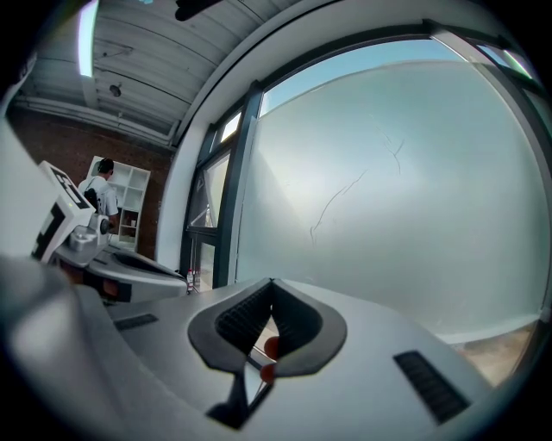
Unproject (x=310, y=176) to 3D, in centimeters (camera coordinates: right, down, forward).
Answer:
(16.2, -17.1, 54.0)

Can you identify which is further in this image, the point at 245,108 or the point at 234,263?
the point at 245,108

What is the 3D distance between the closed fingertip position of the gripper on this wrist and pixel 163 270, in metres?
0.13

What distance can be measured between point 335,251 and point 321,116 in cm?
64.5

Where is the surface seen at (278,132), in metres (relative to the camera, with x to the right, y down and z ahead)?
(0.028, -0.519, 0.730)

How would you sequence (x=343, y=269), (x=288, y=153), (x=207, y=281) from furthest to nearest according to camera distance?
1. (x=207, y=281)
2. (x=288, y=153)
3. (x=343, y=269)

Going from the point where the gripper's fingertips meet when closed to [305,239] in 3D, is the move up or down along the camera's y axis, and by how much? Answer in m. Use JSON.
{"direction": "down", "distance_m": 0.045}

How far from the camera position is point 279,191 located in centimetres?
63.8

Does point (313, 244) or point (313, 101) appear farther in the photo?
point (313, 101)

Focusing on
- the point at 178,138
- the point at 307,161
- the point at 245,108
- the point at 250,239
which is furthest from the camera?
the point at 178,138

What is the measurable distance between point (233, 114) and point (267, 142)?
1050mm

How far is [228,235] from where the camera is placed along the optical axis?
2.462ft

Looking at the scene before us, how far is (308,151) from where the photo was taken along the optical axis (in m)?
0.57

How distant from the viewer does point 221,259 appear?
0.70 m

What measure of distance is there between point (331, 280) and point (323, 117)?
73.7cm

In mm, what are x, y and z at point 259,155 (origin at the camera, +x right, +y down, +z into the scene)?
(-95, -394, 805)

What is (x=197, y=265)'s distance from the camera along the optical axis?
1.33m

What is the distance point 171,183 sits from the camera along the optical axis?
123.8 cm

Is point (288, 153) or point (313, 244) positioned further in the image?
point (288, 153)

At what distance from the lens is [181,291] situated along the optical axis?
0.344ft

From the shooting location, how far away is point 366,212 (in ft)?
1.25

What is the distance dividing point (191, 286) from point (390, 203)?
67.83 inches

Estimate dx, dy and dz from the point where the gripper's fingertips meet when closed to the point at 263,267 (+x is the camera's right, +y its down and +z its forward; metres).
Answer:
(-0.044, 0.210, 0.520)

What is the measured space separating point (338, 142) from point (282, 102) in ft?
2.04

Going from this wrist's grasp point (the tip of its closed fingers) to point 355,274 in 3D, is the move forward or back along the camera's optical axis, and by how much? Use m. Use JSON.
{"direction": "forward", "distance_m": 0.258}

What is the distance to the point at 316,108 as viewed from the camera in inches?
22.60

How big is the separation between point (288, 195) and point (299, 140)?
0.993 ft
